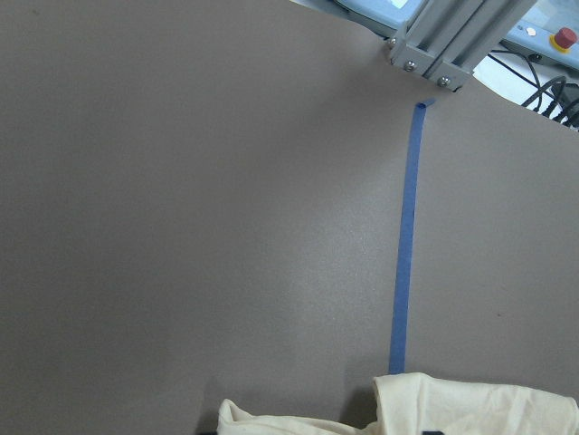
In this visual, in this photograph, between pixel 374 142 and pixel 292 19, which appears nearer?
pixel 374 142

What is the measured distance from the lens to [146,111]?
26.3cm

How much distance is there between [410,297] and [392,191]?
0.249 ft

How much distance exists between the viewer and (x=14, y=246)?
207 mm

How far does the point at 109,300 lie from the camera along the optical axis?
8.30 inches

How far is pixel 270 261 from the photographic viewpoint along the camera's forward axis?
0.25 metres

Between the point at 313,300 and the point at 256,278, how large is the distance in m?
0.04

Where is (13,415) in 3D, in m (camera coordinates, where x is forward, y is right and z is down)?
(0.180, -0.119, 0.084)

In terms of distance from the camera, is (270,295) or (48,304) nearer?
(48,304)

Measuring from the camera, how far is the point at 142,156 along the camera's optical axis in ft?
0.82

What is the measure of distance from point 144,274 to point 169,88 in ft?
0.41

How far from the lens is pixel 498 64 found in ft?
1.81

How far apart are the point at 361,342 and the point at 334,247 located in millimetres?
58

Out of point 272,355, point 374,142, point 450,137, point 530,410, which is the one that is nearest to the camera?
point 272,355

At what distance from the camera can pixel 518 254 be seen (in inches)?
12.23

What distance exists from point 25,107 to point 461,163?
0.30 metres

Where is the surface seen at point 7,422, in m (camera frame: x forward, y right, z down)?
(0.178, -0.121, 0.086)

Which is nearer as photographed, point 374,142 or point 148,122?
point 148,122

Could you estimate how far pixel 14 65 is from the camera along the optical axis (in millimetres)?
248

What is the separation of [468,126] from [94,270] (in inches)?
11.93

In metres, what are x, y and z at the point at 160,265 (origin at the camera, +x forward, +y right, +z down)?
(0.226, -0.069, 0.024)

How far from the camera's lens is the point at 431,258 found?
0.28 m

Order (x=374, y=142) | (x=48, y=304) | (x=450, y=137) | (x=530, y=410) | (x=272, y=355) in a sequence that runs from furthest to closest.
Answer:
(x=450, y=137), (x=374, y=142), (x=530, y=410), (x=272, y=355), (x=48, y=304)
